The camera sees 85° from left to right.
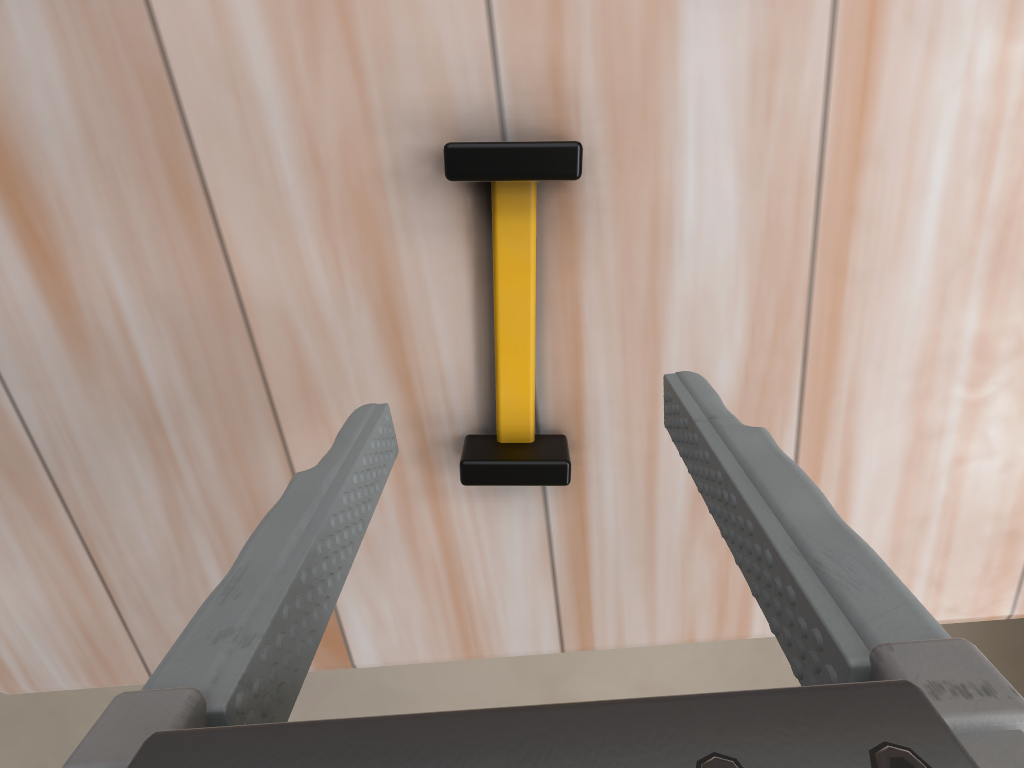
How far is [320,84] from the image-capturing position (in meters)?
0.242

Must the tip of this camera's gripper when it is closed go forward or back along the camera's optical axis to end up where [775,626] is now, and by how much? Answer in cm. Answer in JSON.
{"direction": "back", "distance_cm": 7.6}

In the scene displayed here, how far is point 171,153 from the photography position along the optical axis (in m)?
0.253

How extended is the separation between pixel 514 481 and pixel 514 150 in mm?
153

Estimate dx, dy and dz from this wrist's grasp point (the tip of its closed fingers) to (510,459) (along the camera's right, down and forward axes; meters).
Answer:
(-0.005, 0.029, 0.110)

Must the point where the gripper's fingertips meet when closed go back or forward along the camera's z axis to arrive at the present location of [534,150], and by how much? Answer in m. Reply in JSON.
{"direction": "forward", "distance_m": 0.053}

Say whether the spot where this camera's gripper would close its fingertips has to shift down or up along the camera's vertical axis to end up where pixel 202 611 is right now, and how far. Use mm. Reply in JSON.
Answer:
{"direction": "down", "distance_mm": 29}

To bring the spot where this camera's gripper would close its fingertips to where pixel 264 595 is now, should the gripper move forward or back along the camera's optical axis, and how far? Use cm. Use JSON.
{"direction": "back", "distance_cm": 7.4}

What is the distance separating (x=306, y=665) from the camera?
0.099 metres

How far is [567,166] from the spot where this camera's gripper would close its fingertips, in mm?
112

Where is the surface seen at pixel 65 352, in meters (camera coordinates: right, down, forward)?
(-0.232, -0.016, 0.291)

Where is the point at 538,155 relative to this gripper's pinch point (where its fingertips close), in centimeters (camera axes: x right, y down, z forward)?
(0.6, -9.9, 5.4)

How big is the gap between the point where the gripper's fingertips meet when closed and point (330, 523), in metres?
0.070

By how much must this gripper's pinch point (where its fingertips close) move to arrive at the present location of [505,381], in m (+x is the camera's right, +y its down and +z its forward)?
(-0.008, -0.010, 0.113)

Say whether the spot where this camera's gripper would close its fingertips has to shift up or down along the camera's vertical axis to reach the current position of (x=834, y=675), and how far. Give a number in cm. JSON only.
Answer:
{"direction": "down", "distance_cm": 3.0}

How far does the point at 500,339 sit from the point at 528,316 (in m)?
0.018

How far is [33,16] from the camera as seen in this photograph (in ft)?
0.767

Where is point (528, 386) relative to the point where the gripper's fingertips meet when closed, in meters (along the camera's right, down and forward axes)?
(0.004, -0.008, 0.113)

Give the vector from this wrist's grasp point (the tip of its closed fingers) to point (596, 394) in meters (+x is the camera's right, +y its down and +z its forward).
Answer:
(0.040, -0.003, 0.128)

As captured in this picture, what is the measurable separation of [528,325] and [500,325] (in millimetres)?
13
